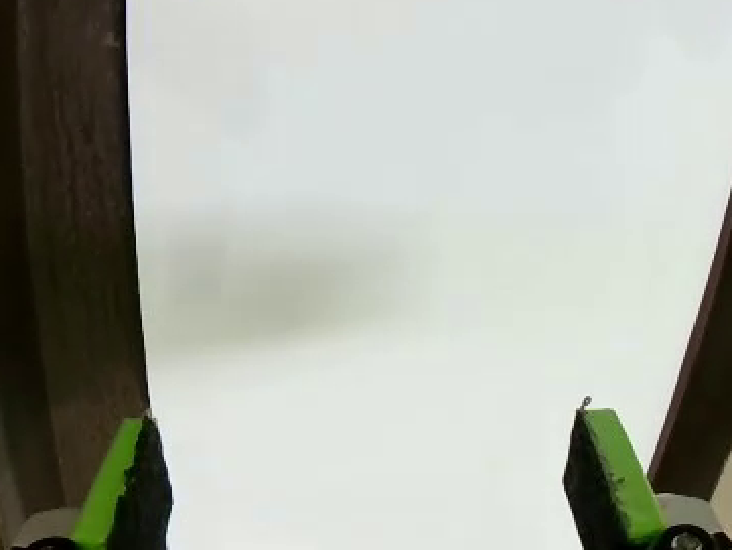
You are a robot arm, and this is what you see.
[request] I'm trying to figure out how much farther back the spot at (696, 382) is than the spot at (382, 108). Any idea? In millimeters, please.
[reply] Approx. 120 mm
[request] Depth estimate for the spot at (390, 21), please. In millimeters, please.
[reply] Approx. 169 mm
[request] How far is the spot at (633, 348) from me, looking through this camera? In millimeters, please.
[reply] Approx. 269 mm
[request] Who's closer to the camera, the spot at (368, 384) or the spot at (617, 504)?
[reply] The spot at (617, 504)
[request] Less than 180 mm between the lens and the spot at (132, 475)?
[reply] Yes
[request] If you stretched a string from the spot at (696, 382) straight to the spot at (633, 348), how long would it be? In millimeters, please.
[reply] Approx. 55 mm
